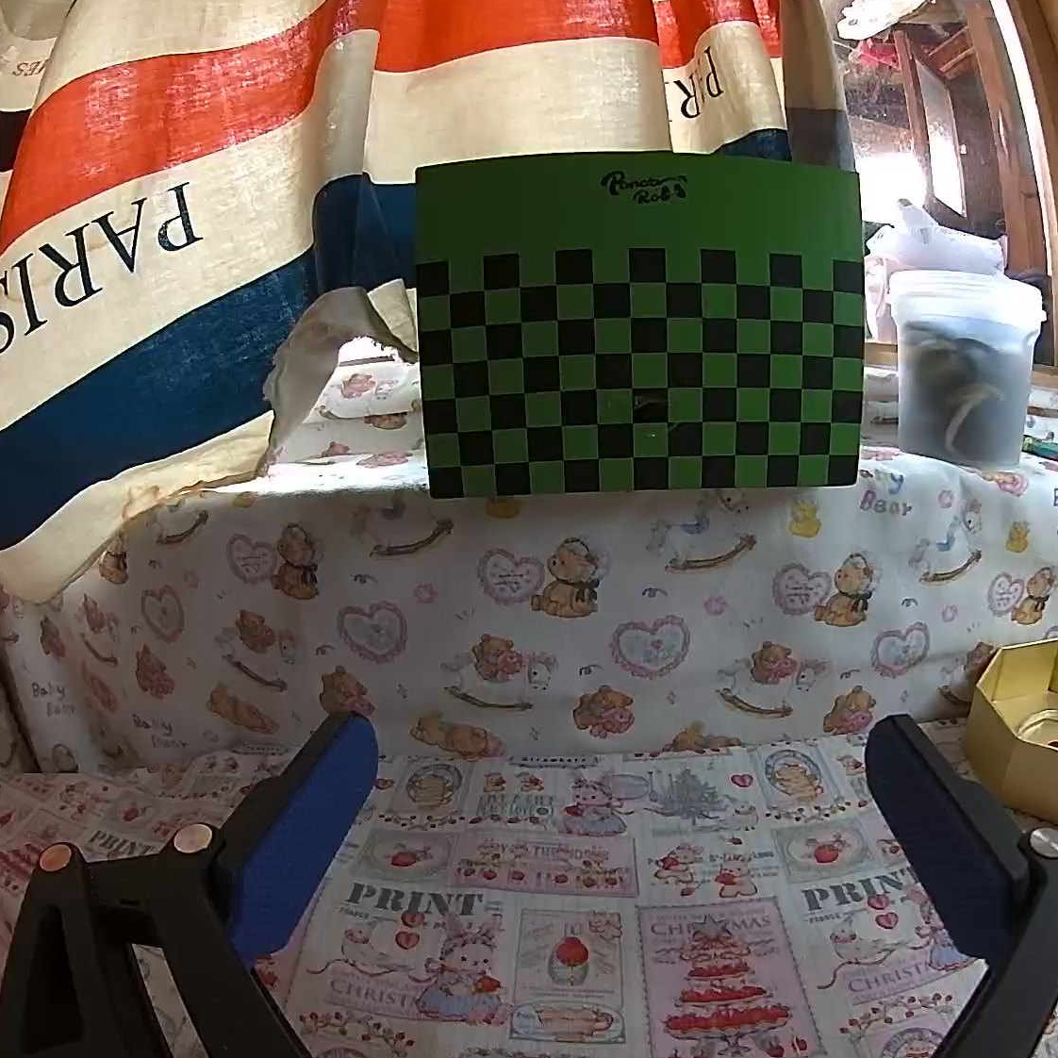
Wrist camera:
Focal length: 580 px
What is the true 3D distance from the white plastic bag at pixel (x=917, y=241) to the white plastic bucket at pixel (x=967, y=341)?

0.241 m

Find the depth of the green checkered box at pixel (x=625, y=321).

0.198 m

